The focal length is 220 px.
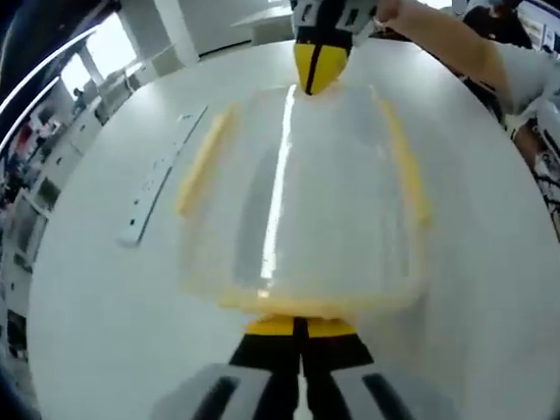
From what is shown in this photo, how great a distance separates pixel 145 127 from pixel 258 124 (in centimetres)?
32.8

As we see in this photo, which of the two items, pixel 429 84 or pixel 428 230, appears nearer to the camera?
pixel 428 230

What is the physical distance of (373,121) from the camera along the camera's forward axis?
252mm

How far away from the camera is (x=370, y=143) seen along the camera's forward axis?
0.23 metres

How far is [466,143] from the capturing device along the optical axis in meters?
0.20

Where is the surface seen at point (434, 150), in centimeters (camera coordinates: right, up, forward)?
(18.8, 7.5, 20.9)

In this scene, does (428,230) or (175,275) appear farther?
(175,275)

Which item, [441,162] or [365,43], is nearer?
[441,162]

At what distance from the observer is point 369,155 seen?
0.730 feet

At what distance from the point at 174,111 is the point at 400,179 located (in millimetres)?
467

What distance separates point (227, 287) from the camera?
0.18 meters

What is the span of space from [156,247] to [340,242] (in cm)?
20.1

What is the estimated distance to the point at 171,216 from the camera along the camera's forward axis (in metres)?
0.24

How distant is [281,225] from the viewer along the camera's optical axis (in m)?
0.20

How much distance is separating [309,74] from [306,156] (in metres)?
0.10

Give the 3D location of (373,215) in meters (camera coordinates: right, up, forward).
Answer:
(0.086, -0.005, 0.184)

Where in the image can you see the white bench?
(90, 305)

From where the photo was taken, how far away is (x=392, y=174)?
7.99 inches

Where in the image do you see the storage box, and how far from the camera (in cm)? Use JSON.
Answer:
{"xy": [297, 209], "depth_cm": 20.5}
